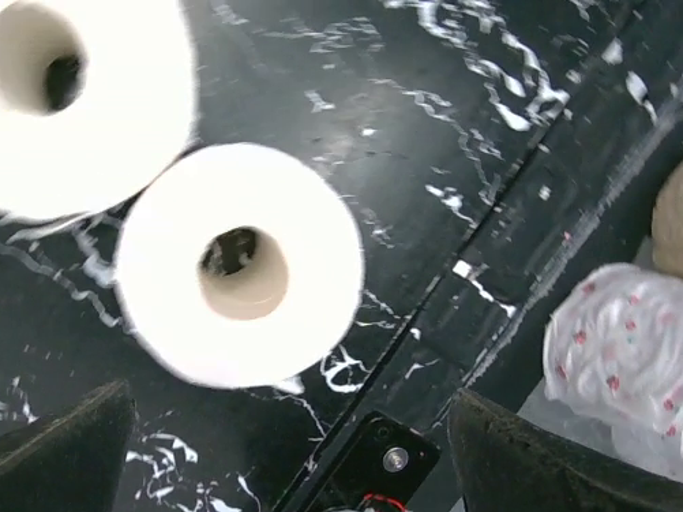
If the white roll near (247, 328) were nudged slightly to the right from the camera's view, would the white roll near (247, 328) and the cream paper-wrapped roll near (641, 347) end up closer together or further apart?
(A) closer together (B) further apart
A
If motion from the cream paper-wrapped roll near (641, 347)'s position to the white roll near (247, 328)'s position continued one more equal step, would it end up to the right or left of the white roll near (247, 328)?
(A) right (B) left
B
